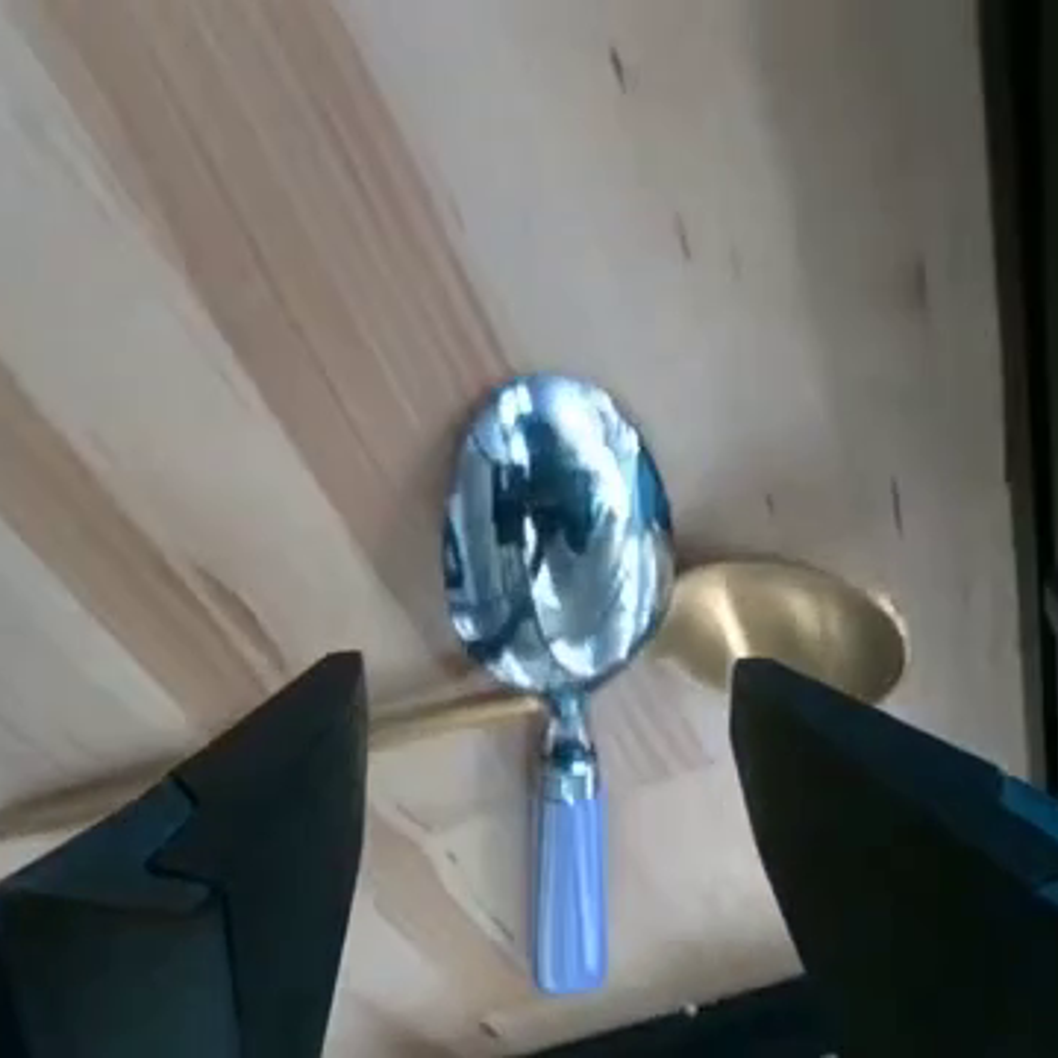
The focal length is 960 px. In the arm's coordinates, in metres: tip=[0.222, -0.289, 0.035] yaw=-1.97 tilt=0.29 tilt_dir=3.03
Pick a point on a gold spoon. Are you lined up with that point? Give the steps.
Gold spoon: pixel (789, 624)
Where the gripper would land: (538, 506)
Error right in the picture ≈ 0.043 m
Error up in the picture ≈ -0.027 m
Picture right, in the arm's axes = (cos(yaw), sin(yaw)) = (cos(-1.97), sin(-1.97)) = (-0.389, -0.921)
Picture up, in the arm's axes = (-sin(yaw), cos(yaw)) = (0.921, -0.389)
Move = error right × picture right + error up × picture up = 0.043 × (-0.389, -0.921) + (-0.027) × (0.921, -0.389) = (-0.042, -0.029) m
Target = tip + move = (0.222, -0.289) + (-0.042, -0.029) = (0.180, -0.318) m
Length of the move = √((-0.042)² + (-0.029)²) = 0.051 m
Lined up (within 0.02 m)? 0.051 ≥ 0.02, so no
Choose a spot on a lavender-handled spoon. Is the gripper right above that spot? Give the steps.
Lavender-handled spoon: pixel (553, 574)
Where the gripper would land: (538, 506)
Error right in the picture ≈ 0.003 m
Error up in the picture ≈ -0.012 m
Picture right, in the arm's axes = (cos(yaw), sin(yaw)) = (cos(-1.97), sin(-1.97)) = (-0.389, -0.921)
Picture up, in the arm's axes = (-sin(yaw), cos(yaw)) = (0.921, -0.389)
Move = error right × picture right + error up × picture up = 0.003 × (-0.389, -0.921) + (-0.012) × (0.921, -0.389) = (-0.012, 0.002) m
Target = tip + move = (0.222, -0.289) + (-0.012, 0.002) = (0.210, -0.287) m
Length of the move = √((-0.012)² + 0.002²) = 0.012 m
Lined up (within 0.02 m)? 0.012 < 0.02, so yes
